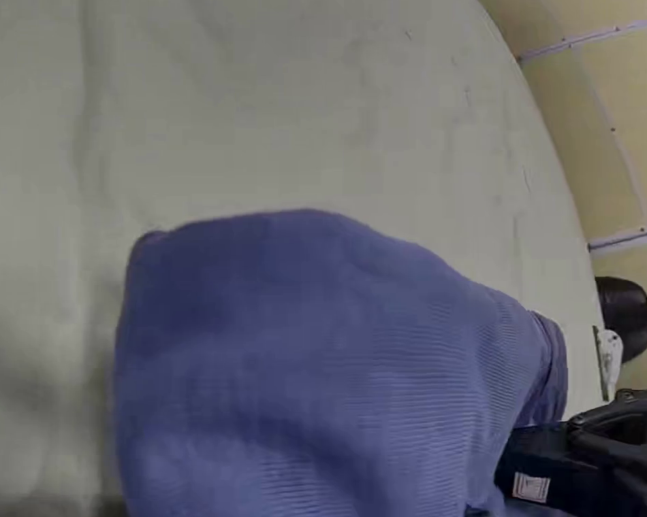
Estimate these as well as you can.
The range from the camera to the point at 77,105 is 7.9 cm.
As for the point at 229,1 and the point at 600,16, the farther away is the point at 600,16.
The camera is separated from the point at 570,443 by 12.8 cm.
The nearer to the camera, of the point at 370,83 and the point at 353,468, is the point at 353,468.
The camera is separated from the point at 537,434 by 14.3 cm.
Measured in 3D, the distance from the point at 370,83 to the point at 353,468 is 18.1 cm.
